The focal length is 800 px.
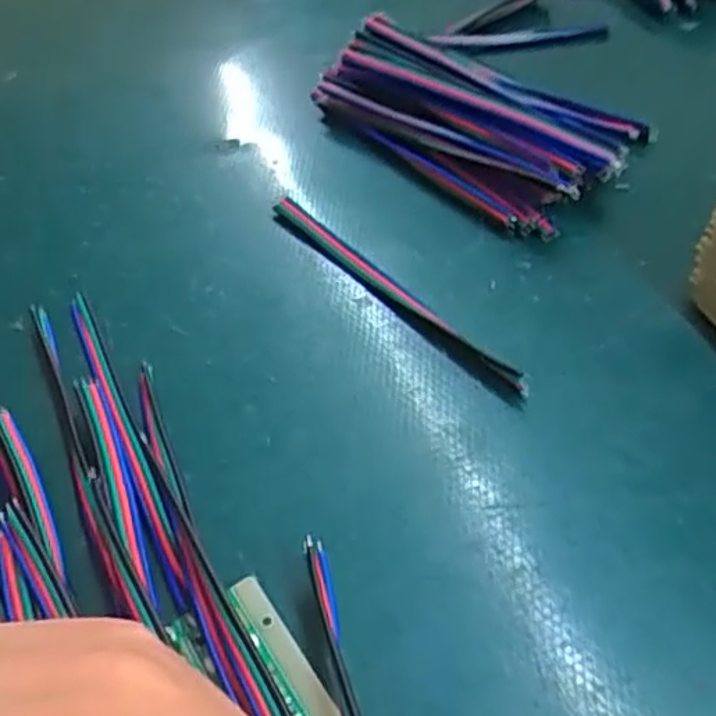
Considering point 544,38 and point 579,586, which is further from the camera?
point 544,38

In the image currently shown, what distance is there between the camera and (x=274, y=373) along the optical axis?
200mm

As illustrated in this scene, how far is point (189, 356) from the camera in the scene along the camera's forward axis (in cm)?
20.5

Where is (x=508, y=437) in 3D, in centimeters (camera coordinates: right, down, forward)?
(3.5, 1.9, 18.8)

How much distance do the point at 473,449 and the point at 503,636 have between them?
44 millimetres

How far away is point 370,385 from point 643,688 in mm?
87

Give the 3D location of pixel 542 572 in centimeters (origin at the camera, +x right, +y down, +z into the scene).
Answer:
(3.8, 4.4, 16.3)

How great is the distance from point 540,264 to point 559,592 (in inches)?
3.88

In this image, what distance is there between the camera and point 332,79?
270 millimetres

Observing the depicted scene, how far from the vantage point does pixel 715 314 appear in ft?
0.676

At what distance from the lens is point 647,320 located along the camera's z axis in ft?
0.683

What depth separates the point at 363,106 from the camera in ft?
0.868

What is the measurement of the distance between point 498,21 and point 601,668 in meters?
0.248

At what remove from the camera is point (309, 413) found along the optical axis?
192 mm

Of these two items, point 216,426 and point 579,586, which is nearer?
point 579,586

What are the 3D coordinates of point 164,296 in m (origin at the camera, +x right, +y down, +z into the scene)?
(-0.053, -0.017, 0.219)

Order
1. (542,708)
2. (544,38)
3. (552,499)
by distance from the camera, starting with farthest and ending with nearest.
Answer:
1. (544,38)
2. (552,499)
3. (542,708)

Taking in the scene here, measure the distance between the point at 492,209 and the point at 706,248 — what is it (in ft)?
0.196

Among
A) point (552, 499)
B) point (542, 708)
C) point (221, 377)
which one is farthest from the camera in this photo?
point (221, 377)

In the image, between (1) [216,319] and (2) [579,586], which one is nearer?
(2) [579,586]

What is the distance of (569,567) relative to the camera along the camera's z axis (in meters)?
0.164

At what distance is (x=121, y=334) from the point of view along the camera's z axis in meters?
0.210

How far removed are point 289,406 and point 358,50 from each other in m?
0.135
